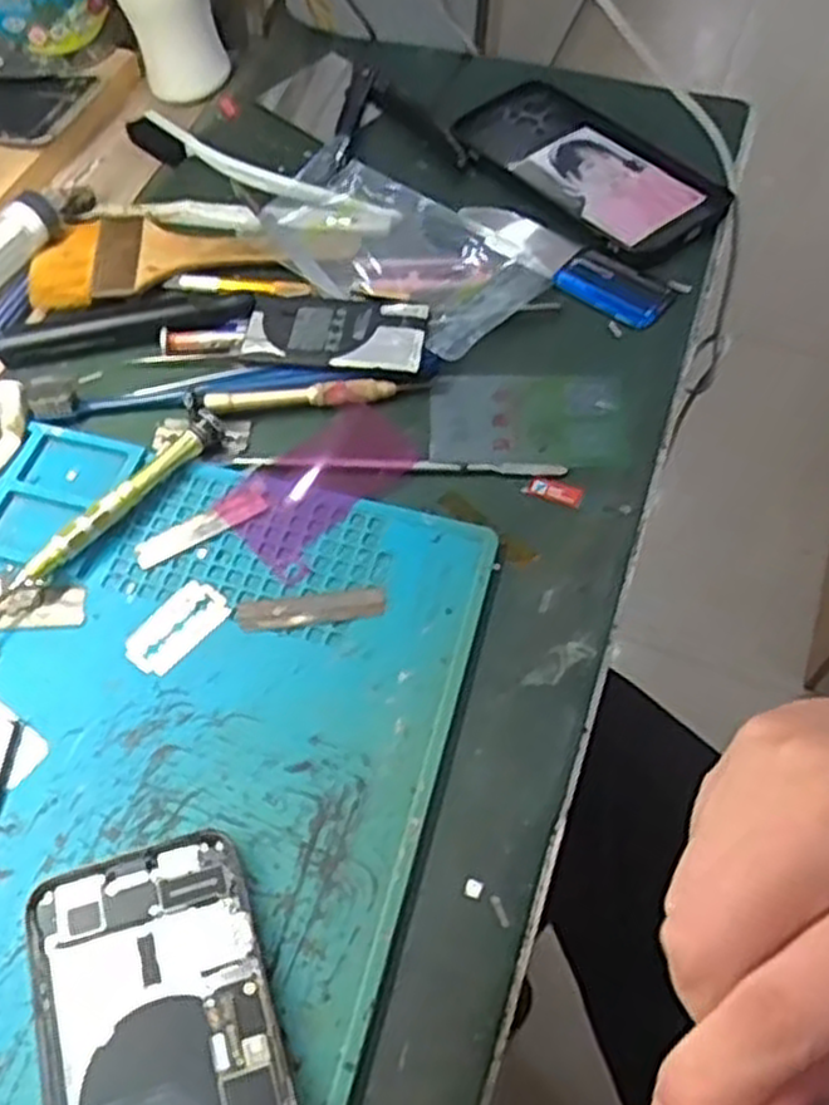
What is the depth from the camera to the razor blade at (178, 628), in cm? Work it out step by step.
Edges: (133, 665), (218, 590)
True span parallel to the image plane ≈ 4.4 cm
Span in pixels = √((218 - 133)² + (665 - 590)²) = 113 px
Focal length ≈ 940 px
Distance from the camera = focal length · true span / span in pixels = 940 · 4.4 / 113 = 36.6 cm
